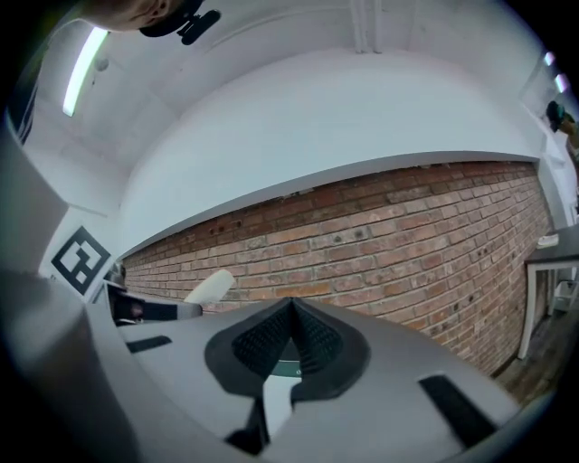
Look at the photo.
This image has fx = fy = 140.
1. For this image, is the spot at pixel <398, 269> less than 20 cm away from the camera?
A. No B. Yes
A.
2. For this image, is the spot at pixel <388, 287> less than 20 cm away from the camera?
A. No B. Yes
A.
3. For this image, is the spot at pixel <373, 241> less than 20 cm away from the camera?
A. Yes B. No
B.
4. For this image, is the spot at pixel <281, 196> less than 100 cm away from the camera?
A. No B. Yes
B.
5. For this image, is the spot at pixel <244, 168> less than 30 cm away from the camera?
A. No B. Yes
A.
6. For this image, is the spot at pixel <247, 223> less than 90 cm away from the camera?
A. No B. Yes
B.
